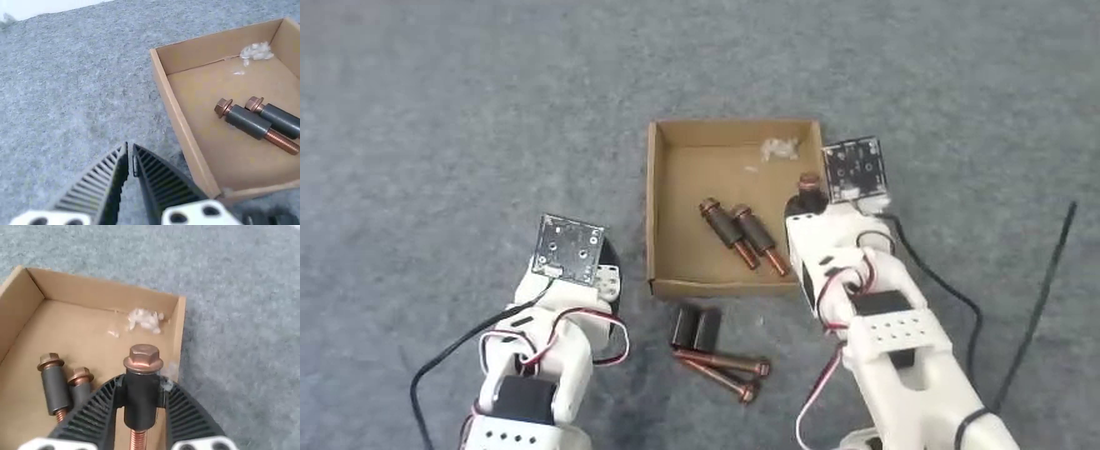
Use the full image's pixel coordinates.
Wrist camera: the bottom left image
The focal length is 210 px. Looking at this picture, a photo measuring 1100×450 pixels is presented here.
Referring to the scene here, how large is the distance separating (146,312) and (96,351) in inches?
2.47

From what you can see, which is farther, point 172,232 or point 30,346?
point 172,232

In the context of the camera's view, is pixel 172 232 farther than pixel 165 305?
Yes

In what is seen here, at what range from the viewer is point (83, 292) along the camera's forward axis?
0.697 feet

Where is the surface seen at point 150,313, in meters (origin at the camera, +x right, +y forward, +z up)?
(0.003, 0.214, 0.023)

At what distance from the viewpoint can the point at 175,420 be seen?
0.09 m

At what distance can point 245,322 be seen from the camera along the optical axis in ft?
0.73

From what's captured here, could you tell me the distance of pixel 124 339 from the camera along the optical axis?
0.21m

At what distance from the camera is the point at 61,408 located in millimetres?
164

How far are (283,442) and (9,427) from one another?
0.22m

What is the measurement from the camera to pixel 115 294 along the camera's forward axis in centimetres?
20.6

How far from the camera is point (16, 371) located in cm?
19.3

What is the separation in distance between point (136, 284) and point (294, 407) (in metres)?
0.19

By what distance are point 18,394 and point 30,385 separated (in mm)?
12

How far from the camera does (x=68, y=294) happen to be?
21.9cm

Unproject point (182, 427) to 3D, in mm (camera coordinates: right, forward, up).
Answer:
(14, 84, -36)
